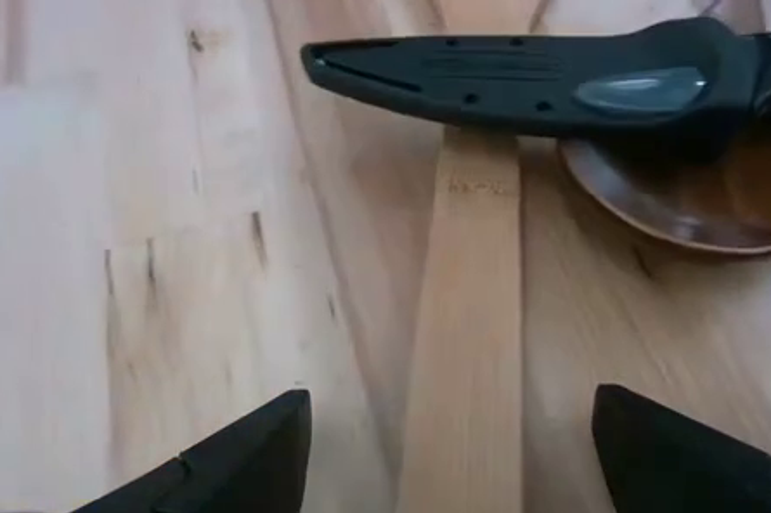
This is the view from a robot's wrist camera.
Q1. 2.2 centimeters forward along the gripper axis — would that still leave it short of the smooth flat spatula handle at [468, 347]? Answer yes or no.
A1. no

